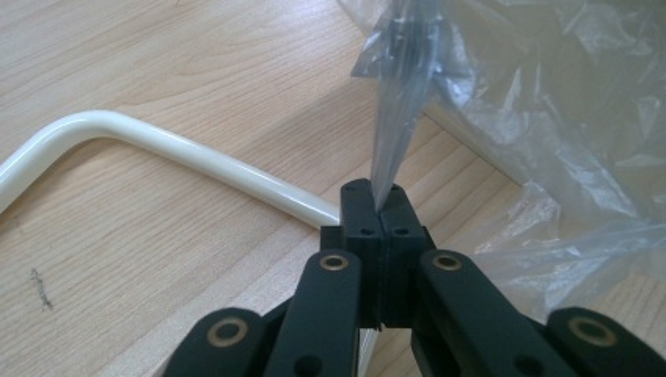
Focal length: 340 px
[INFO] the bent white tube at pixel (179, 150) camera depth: 14.0 centimetres
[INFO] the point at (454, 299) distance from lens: 6.1 centimetres
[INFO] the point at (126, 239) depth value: 13.6 centimetres
